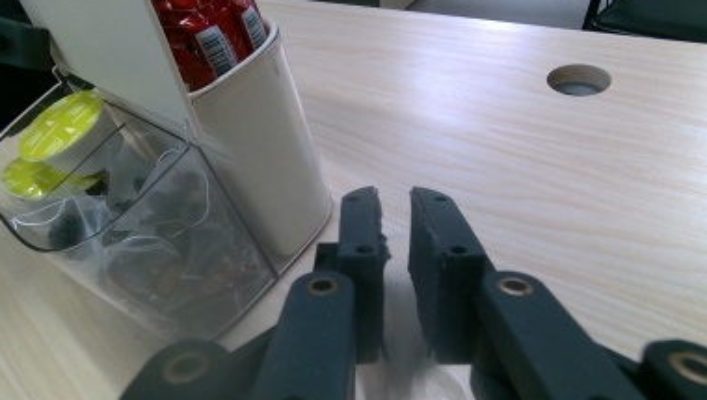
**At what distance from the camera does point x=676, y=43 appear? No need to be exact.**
35 cm

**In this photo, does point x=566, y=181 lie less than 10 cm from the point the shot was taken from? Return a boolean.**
false

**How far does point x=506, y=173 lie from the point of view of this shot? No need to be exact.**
29 cm

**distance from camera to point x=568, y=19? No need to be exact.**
156 cm

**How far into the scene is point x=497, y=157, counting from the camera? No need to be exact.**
30 cm

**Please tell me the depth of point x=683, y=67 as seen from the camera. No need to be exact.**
32 cm

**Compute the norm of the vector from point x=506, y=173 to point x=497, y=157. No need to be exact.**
2 cm

